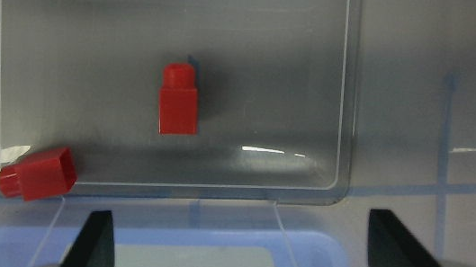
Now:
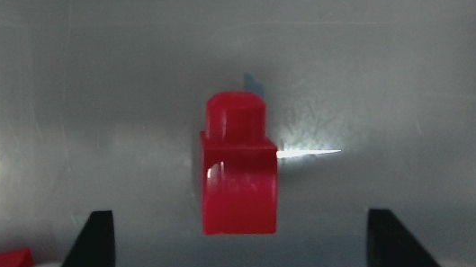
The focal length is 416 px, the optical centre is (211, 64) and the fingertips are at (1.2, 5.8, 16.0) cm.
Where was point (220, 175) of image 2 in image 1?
[168, 103]
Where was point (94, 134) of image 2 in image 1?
[104, 86]
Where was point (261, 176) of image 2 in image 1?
[188, 104]
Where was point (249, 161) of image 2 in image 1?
[183, 96]
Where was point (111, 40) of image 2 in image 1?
[114, 36]
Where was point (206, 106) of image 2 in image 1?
[163, 70]
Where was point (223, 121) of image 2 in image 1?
[171, 77]
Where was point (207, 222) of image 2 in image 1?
[161, 127]
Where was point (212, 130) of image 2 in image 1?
[165, 82]
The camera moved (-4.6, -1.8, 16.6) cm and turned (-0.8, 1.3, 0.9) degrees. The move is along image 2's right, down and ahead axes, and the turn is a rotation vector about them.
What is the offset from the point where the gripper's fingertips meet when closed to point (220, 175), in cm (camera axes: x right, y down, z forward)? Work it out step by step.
Same point in image 1: (168, 103)
Lens distortion: small
Corrected for the turn = (168, 103) rotated by (0.8, -1.3, -0.9) degrees = (159, 98)
Parallax in y = 98 - 175 = -77 px
Pixels from centre = 98 - 64 = 34 px
Depth = (focal length * move down - pixels from centre * move ahead) / parallax = (416 * (-1.8) - 34 * 16.6) / (-77) = (-748.8 - 564.4) / (-77) = -1313.2 / (-77) = 17.1 cm
Right of the camera = (x - centre x) * depth / focal length = (220 - 211) * 17.1 / 416 = 0.4 cm
Down from the camera = (y - centre y) * depth / focal length = (175 - 64) * 17.1 / 416 = 4.6 cm
From the fingertips = (right, down, depth) - fingertips = (0.4, 4.6, 17.1) - (1.2, 5.8, 16.0) = (-0.8, -1.2, 1.1) cm
Between the fingers? maybe
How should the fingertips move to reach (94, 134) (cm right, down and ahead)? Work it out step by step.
Same point in image 1: (104, 86)
Lens distortion: small
Corrected for the turn = (104, 86) rotated by (0.8, -1.3, -0.9) degrees = (94, 82)
Parallax in y = 82 - 134 = -52 px
Pixels from centre = 82 - 64 = 18 px
Depth = (focal length * move down - pixels from centre * move ahead) / parallax = (416 * (-1.8) - 18 * 16.6) / (-52) = (-748.8 - 298.8) / (-52) = -1047.6 / (-52) = 20.1 cm
Right of the camera = (x - centre x) * depth / focal length = (94 - 211) * 20.1 / 416 = -5.7 cm
Down from the camera = (y - centre y) * depth / focal length = (134 - 64) * 20.1 / 416 = 3.4 cm
From the fingertips = (right, down, depth) - fingertips = (-5.7, 3.4, 20.1) - (1.2, 5.8, 16.0) = (-6.9, -2.4, 4.1) cm
Between the fingers? no
